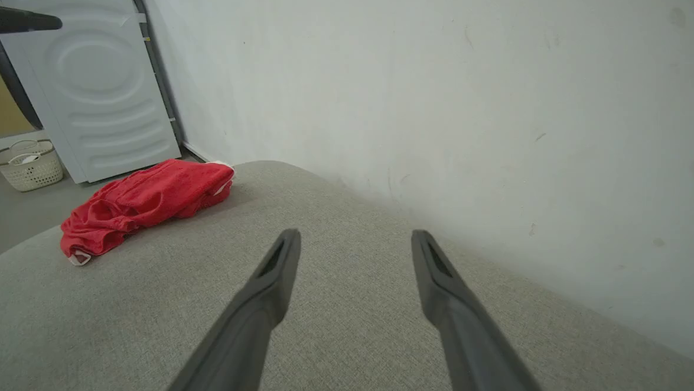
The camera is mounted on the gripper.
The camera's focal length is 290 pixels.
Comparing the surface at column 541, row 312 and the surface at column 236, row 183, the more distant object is the surface at column 236, row 183.
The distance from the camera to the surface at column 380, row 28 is 46.2 cm.
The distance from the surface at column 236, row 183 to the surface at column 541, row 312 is 46.7 cm.
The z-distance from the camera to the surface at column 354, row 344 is 23.0 cm.
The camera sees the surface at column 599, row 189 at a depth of 31.9 cm.
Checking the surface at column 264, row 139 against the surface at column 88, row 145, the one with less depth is the surface at column 264, row 139.
